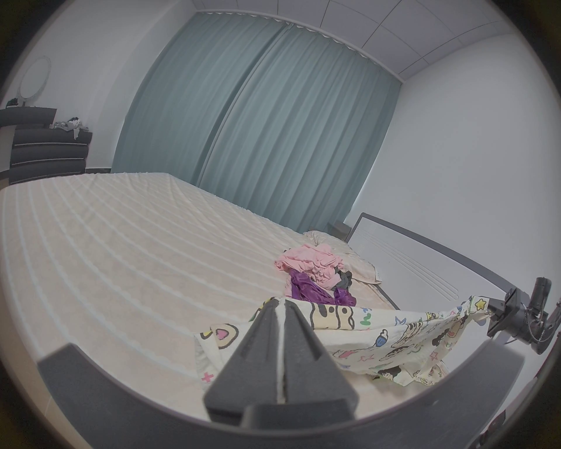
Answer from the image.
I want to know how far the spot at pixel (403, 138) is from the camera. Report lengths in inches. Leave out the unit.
44.3

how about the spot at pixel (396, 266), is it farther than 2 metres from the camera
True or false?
false

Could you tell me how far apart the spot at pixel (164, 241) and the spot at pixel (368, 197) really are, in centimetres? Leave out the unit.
172.4

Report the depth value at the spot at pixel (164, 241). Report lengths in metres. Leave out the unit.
0.440

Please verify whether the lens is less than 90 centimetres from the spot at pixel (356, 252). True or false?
false

